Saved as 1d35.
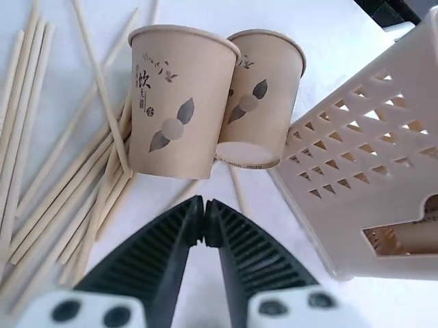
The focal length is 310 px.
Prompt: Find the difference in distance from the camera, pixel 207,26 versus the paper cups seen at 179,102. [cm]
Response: Measured from the camera, pixel 207,26 sits behind the paper cups seen at 179,102 by 13.6 cm.

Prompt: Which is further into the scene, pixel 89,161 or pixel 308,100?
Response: Of pixel 89,161 and pixel 308,100, the more remote from the camera is pixel 308,100.

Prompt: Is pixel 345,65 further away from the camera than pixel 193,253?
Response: yes

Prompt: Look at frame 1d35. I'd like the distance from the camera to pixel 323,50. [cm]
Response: Judging by eye, pixel 323,50 is 37.4 cm from the camera.

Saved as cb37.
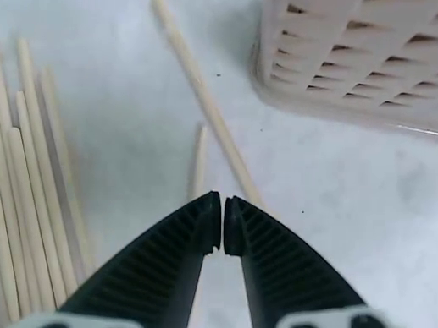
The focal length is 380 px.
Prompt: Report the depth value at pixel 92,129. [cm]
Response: Pixel 92,129 lies at roughly 20.1 cm from the camera.

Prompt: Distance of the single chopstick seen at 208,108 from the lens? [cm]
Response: The image puts the single chopstick seen at 208,108 at a depth of 19.8 cm.

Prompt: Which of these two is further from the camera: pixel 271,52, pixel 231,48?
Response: Ranking pixel 271,52 and pixel 231,48 by depth, the farther comes out as pixel 231,48.

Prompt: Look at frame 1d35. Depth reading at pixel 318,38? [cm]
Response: Pixel 318,38 lies at roughly 38.0 cm from the camera.

